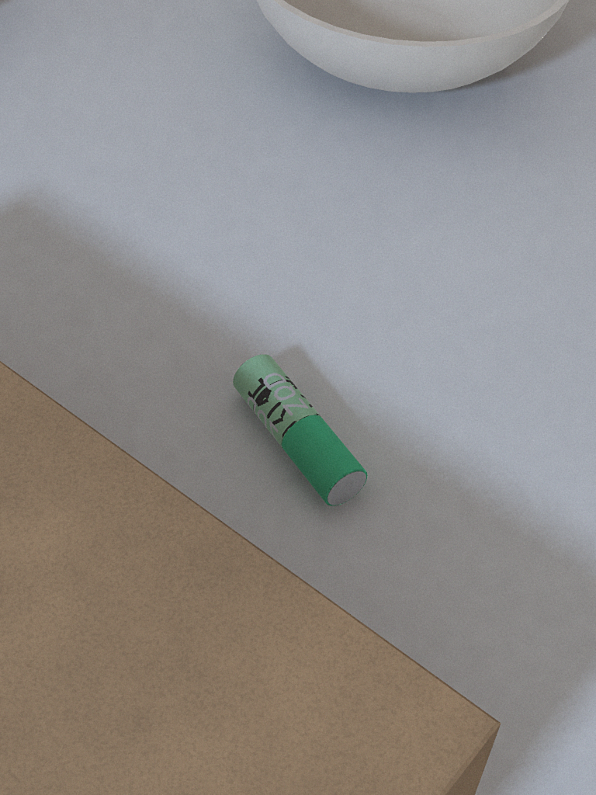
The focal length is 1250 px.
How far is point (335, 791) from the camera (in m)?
0.234
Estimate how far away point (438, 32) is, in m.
0.497
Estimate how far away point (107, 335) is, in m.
0.390
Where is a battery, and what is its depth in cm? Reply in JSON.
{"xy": [299, 430], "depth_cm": 35.1}
